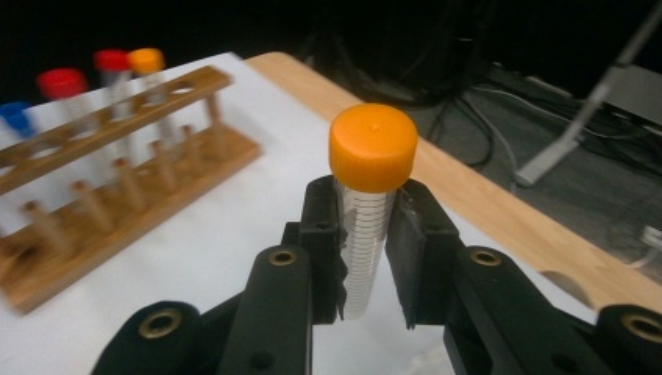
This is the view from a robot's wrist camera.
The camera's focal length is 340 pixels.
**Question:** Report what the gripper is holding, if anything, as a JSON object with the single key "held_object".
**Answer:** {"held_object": "clear plastic tube with an orange cap"}

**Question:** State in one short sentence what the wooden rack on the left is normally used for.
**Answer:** It is normally used to hold test tubes upright.

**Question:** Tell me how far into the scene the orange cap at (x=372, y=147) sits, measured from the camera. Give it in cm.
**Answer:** 6.2 cm.

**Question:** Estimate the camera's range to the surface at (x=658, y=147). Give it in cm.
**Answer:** 150.4 cm.

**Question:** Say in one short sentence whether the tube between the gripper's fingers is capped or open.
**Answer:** The tube is capped.

